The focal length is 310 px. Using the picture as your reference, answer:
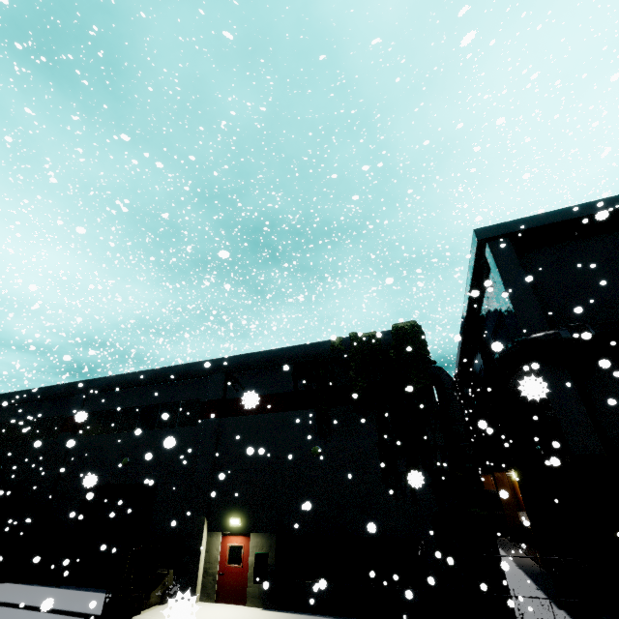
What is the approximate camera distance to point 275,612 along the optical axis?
1178 cm

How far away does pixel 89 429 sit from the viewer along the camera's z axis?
65.1 feet

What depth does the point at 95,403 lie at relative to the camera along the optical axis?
20547 millimetres

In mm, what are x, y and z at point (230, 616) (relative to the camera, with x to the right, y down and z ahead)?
(-2933, 11426, 11516)

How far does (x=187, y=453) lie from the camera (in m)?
16.5

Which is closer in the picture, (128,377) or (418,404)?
(418,404)

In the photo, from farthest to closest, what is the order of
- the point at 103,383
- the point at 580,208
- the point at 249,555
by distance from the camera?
the point at 103,383 > the point at 580,208 > the point at 249,555

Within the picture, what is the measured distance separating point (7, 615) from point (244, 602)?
9737mm

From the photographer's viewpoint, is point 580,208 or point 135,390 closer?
point 580,208

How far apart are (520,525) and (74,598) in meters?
30.3

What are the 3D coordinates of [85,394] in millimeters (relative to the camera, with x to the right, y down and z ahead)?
(-15237, 5759, 21062)

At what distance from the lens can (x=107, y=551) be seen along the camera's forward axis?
15812 mm

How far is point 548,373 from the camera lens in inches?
489

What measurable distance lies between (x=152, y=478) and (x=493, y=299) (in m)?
21.9

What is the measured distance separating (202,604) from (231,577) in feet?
4.56

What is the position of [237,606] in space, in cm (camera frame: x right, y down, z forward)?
(-290, 1195, 1244)

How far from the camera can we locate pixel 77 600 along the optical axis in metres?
13.6

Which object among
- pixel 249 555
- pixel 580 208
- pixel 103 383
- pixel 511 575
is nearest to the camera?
pixel 249 555

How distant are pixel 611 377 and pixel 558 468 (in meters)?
4.85

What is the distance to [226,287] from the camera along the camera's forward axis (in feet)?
29.3

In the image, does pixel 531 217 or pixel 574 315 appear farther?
pixel 531 217

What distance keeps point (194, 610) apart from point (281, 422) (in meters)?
14.6

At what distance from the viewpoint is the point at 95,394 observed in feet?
68.7
